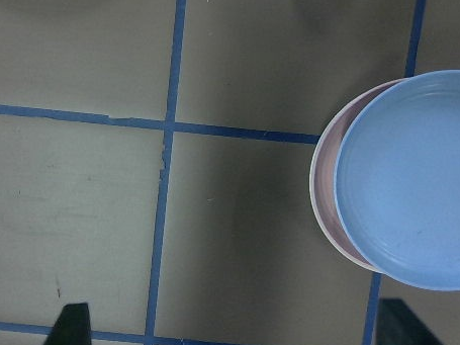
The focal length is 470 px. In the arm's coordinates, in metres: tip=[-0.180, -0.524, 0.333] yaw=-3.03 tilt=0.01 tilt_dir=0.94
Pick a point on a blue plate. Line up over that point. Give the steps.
Blue plate: pixel (426, 164)
Going straight down, the gripper lands at: (207, 161)
Offset right in the image ≈ 0.230 m
Offset up in the image ≈ -0.004 m
Image right, in the arm's axes = (cos(yaw), sin(yaw)) = (cos(-3.03), sin(-3.03)) = (-0.994, -0.111)
Image up, in the arm's axes = (-sin(yaw), cos(yaw)) = (0.111, -0.994)
Move = offset right · image right + offset up · image up = 0.230 · (-0.994, -0.111) + (-0.004) · (0.111, -0.994) = (-0.229, -0.022) m
New position = tip + move = (-0.180, -0.524) + (-0.229, -0.022) = (-0.409, -0.546) m
Length of the move = √((-0.229)² + (-0.022)²) = 0.230 m
Lined up before the move (within 0.02 m)? 0.230 ≥ 0.02, so no
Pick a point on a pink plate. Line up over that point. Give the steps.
Pink plate: pixel (323, 167)
Going straight down, the gripper lands at: (207, 161)
Offset right in the image ≈ 0.117 m
Offset up in the image ≈ -0.004 m
Image right, in the arm's axes = (cos(yaw), sin(yaw)) = (cos(-3.03), sin(-3.03)) = (-0.994, -0.111)
Image up, in the arm's axes = (-sin(yaw), cos(yaw)) = (0.111, -0.994)
Move = offset right · image right + offset up · image up = 0.117 · (-0.994, -0.111) + (-0.004) · (0.111, -0.994) = (-0.117, -0.009) m
New position = tip + move = (-0.180, -0.524) + (-0.117, -0.009) = (-0.297, -0.533) m
Length of the move = √((-0.117)² + (-0.009)²) = 0.117 m
Lined up before the move (within 0.02 m)? 0.117 ≥ 0.02, so no
